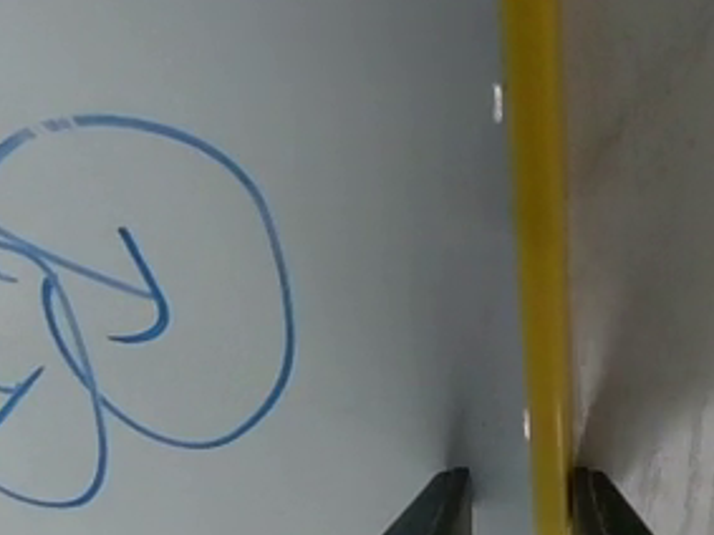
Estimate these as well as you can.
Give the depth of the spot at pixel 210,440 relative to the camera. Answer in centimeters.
16.5 centimeters.
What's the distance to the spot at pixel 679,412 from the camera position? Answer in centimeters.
13.2 centimeters.
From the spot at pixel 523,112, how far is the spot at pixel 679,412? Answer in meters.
0.048 meters.
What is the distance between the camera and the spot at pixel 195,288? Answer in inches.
5.8 inches.
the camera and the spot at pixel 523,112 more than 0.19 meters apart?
No.
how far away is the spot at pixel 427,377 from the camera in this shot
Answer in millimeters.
143 millimeters.
